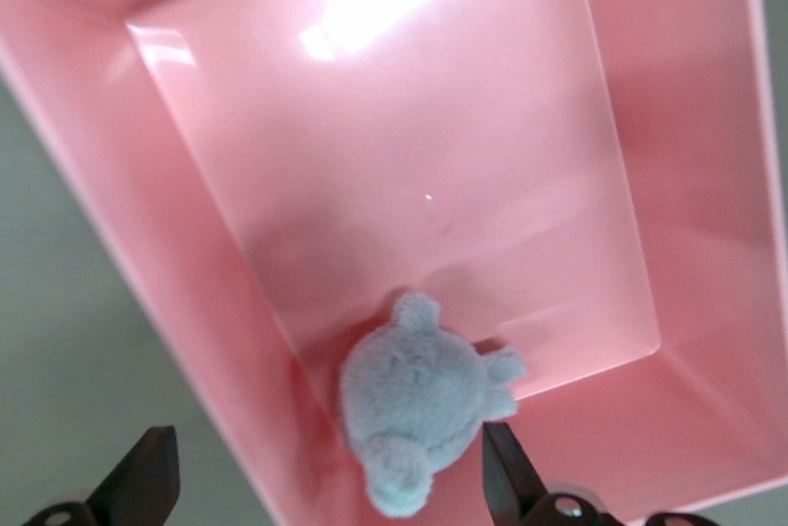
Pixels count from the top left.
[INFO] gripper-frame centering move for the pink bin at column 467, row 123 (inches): right 3 and up 4
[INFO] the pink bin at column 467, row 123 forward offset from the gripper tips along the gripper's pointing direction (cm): 12
